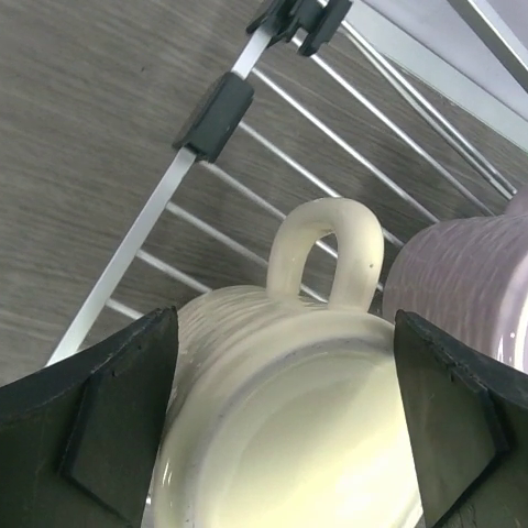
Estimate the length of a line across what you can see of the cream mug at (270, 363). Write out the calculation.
Real size ≈ 6.5 cm
Endpoints: (177, 363), (393, 363)
Size in pixels = 393 - 177 = 216 px
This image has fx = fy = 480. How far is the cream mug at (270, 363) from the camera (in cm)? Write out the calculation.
Distance from the camera = focal length * real size / size in pixels = 480 * 6.5 / 216 = 14.4 cm
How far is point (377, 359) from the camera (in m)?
0.138
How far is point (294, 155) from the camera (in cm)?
27.2
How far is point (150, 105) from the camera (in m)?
0.235
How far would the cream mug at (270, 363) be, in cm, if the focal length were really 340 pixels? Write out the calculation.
Distance from the camera = focal length * real size / size in pixels = 340 * 6.5 / 216 = 10.2 cm
